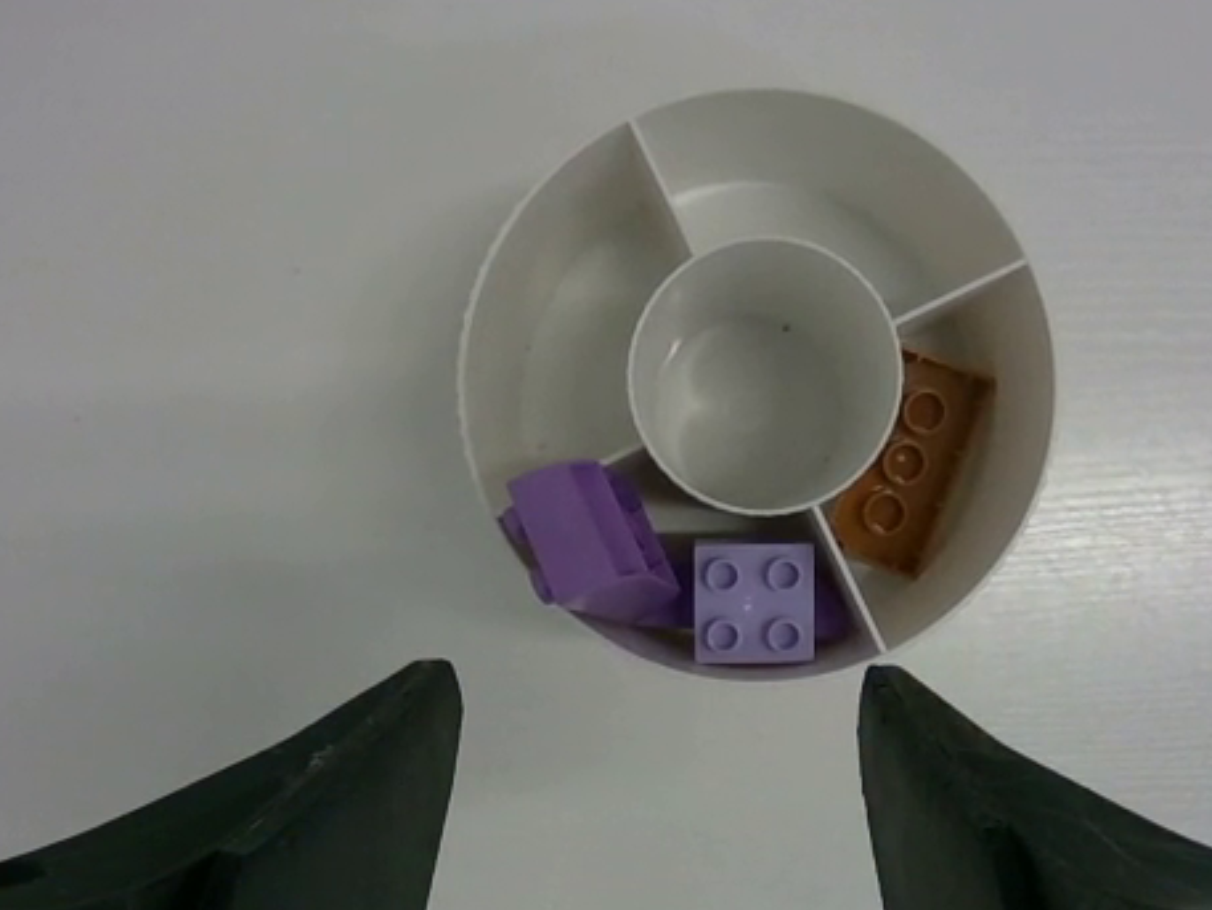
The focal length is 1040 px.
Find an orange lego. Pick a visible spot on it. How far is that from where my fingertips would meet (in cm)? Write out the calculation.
Where the fingertips would meet: at (653, 683), depth ~ 14.9 cm
Orange lego: at (884, 516), depth ~ 30.9 cm
Ahead = object depth - fingertip depth = 30.9 - 14.9 = 16.0 cm
Right of the fingertips ~ 6.2 cm
Down from the fingertips ~ -3.2 cm
Straight-line distance = sqrt(ahead**2 + right**2 + down**2) = sqrt(16.0**2 + 6.2**2 + (-3.2)**2) = 17.5 cm
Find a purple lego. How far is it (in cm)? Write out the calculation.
Pixel: (754, 587)
Opposite edges: (753, 545), (753, 664)
Span in pixels = 664 - 545 = 119 px
Physical span ~ 3.0 cm
Distance from the camera = focal length * physical span / span in pixels = 1040 * 3.0 / 119 = 26.2 cm
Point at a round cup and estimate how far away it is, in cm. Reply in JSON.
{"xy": [767, 370], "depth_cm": 32.1}
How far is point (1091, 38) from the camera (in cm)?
33.5
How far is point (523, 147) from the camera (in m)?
0.340
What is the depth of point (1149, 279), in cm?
33.9
